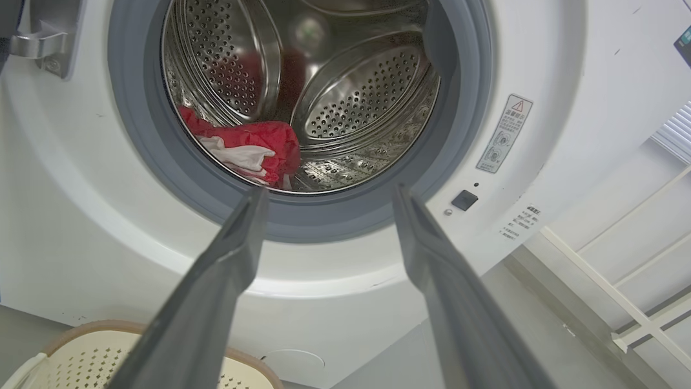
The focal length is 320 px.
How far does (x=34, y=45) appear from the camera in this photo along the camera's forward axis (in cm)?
21.5

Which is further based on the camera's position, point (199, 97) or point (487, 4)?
point (199, 97)

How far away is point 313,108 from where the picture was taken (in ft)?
2.284

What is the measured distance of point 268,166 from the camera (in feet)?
1.564

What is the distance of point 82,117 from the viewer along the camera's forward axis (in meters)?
0.281

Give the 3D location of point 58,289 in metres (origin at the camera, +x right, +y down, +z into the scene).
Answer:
(-0.369, 0.123, 0.391)

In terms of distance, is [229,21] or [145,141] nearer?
[145,141]

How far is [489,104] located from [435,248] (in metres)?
0.270

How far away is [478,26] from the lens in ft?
0.838

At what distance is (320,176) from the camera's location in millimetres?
683

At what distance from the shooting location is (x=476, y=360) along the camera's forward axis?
58 mm

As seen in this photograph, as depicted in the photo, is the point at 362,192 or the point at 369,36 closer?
the point at 362,192

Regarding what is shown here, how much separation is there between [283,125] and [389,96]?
0.309m

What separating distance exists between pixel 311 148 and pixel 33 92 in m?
0.509

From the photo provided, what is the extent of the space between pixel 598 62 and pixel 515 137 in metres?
0.093

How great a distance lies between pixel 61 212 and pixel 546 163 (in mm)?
508

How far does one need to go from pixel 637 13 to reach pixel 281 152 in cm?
42.8

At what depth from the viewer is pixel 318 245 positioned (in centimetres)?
40.0

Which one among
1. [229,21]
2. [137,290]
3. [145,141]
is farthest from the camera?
[229,21]

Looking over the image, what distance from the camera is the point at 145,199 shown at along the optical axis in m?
0.342

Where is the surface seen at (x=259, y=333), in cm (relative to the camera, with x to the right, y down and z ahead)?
(-12.7, 20.3, 47.0)

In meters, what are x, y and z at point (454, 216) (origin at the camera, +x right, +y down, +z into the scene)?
(0.129, 0.026, 0.382)

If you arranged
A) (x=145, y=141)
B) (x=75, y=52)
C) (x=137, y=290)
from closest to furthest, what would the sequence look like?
1. (x=75, y=52)
2. (x=145, y=141)
3. (x=137, y=290)
